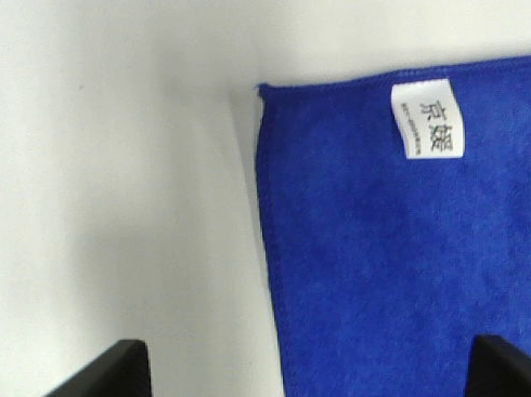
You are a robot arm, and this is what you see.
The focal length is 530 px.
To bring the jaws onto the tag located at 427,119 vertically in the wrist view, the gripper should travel 0.040 metres up.
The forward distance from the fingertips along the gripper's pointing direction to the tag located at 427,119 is 0.113 metres.
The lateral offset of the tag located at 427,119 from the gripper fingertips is 0.049 metres to the right.
